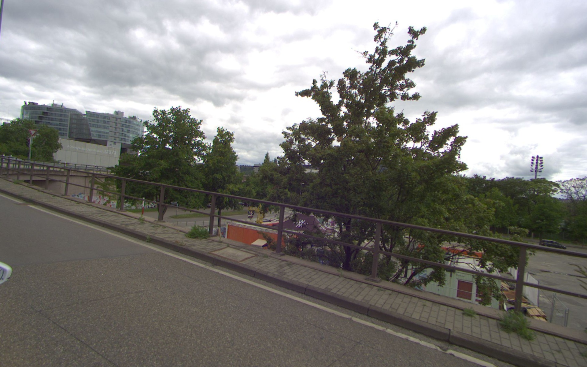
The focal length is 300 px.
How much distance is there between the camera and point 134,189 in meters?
29.2

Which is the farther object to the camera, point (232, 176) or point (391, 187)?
point (232, 176)

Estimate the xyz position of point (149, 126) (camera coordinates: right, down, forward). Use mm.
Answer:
(-15285, -6556, 31712)

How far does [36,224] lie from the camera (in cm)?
714

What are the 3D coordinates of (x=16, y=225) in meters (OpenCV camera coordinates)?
(-6.13, 0.72, 6.64)

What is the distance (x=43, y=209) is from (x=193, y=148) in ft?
81.3

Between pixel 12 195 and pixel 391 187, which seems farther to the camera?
pixel 12 195

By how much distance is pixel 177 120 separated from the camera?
1193 inches

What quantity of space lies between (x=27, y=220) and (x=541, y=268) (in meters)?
49.4

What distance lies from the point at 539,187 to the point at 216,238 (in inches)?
3307

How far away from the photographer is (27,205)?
9977 millimetres

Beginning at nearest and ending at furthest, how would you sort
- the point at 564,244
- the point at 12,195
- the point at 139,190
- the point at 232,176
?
the point at 12,195
the point at 139,190
the point at 232,176
the point at 564,244

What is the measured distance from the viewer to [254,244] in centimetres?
2217

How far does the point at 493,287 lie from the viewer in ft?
55.9

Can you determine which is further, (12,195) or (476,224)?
(12,195)

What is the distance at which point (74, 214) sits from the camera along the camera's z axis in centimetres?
874

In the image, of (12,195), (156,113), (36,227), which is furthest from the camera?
(156,113)

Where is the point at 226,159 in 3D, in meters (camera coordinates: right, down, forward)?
(-8.20, -3.78, 36.37)

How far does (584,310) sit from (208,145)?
35.3 meters

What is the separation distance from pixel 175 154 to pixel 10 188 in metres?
16.6

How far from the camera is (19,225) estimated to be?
6681 mm

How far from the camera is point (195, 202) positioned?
3042 centimetres

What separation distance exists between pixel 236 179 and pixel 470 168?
35.0 meters
